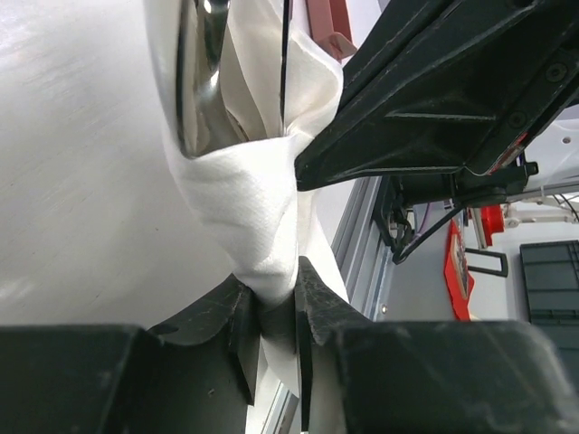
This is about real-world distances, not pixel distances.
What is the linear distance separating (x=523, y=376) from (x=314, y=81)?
80mm

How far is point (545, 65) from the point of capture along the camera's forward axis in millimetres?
114

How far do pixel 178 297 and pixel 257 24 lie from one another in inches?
4.71

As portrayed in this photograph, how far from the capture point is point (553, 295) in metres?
2.296

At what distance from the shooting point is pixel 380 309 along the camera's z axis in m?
0.372

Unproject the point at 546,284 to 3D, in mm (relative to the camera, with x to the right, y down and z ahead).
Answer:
(1722, 421, 2366)

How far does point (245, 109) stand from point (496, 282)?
2.929 m

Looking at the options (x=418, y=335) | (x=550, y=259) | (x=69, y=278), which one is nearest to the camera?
(x=418, y=335)

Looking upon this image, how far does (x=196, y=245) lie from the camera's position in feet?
0.569

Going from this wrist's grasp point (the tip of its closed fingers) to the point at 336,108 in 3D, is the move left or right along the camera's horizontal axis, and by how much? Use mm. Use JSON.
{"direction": "right", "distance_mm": 18}

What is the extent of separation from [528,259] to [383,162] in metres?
2.969

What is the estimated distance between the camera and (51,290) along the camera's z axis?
0.117 m

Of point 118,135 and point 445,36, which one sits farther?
point 118,135

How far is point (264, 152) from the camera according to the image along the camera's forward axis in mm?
85

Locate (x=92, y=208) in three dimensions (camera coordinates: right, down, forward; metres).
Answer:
(-0.075, -0.005, 0.132)

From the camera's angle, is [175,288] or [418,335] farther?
[175,288]

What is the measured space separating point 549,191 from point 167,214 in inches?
16.51

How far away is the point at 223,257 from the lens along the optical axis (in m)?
0.189

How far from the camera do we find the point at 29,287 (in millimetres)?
112

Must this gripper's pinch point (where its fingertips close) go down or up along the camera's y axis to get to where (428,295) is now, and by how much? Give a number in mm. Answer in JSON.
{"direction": "down", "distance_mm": 101}

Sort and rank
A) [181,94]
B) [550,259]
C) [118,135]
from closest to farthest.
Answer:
[181,94] < [118,135] < [550,259]

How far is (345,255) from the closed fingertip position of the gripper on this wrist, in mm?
177

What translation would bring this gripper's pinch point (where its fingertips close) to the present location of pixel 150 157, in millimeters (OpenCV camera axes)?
(-57, -45, 7)

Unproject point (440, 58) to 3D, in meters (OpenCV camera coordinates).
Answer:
(0.042, -0.046, 0.099)

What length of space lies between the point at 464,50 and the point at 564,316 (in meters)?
2.724

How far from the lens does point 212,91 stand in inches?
3.43
